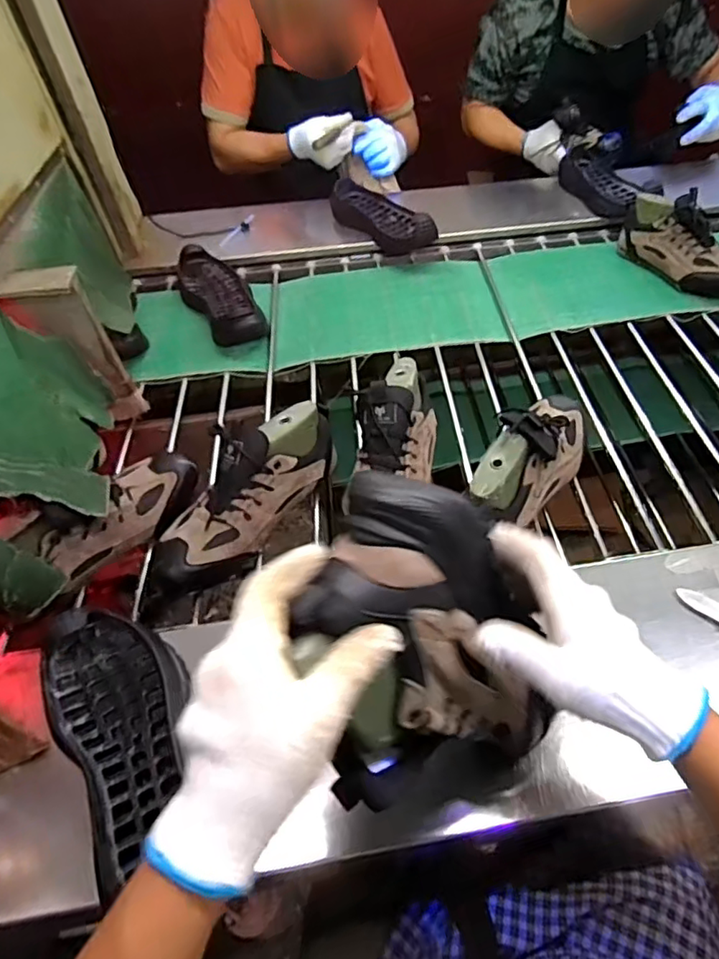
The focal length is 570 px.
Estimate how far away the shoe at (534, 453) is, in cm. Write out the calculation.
Opposite edges: (559, 395), (505, 520)
Physical span parallel to the image plane ≈ 17.0 cm
Span in the image = sqrt((559 - 505)^2 + (520 - 395)^2) = 136 px
Distance = focal length * physical span / span in the image = 570 * 17.0 / 136 = 71.2 cm
